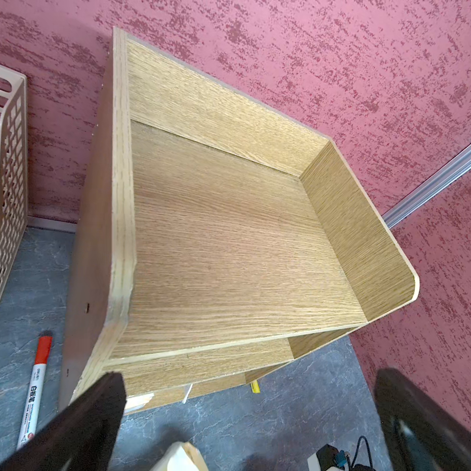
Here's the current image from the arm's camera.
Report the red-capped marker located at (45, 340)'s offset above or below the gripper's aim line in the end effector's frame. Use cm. down 23.0 cm
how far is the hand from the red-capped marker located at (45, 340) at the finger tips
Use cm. ~45.0 cm
